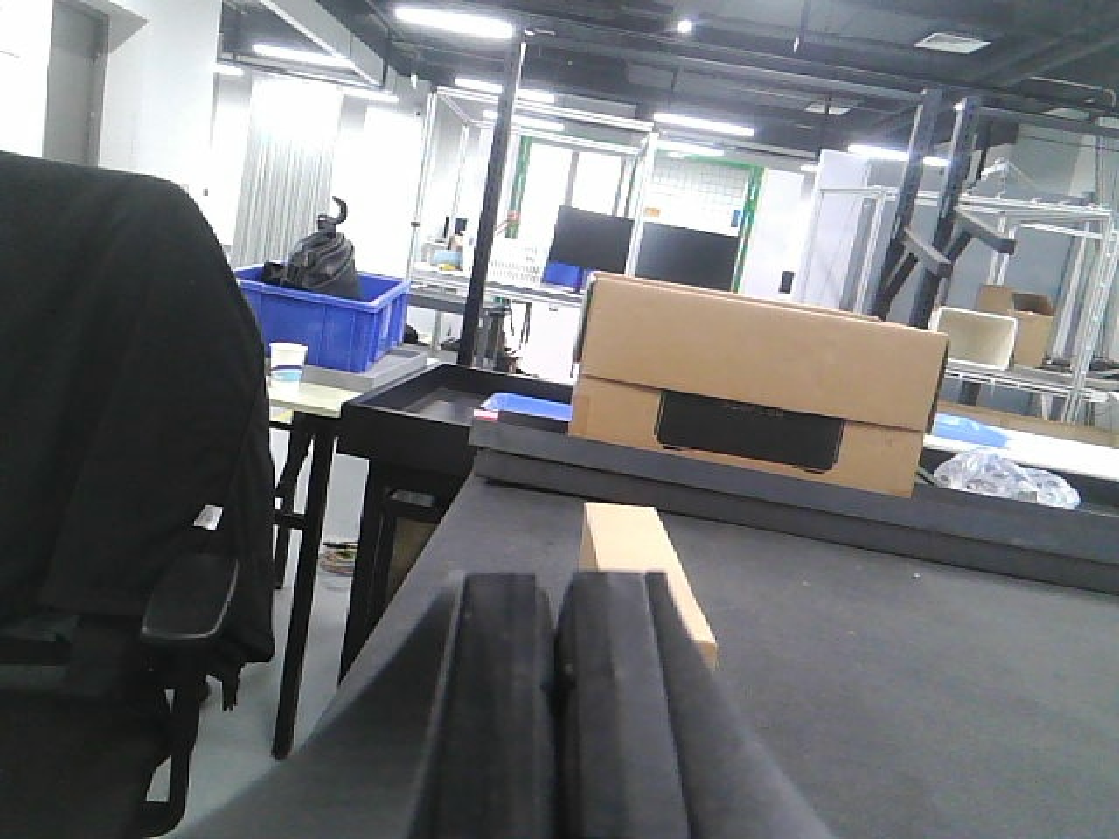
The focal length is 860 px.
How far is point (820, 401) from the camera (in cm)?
116.2
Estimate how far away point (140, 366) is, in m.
1.121
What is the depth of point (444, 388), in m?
2.125
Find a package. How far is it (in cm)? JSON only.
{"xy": [801, 392], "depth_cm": 116.0}
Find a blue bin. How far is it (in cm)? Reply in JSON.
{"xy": [347, 332], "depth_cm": 183.9}
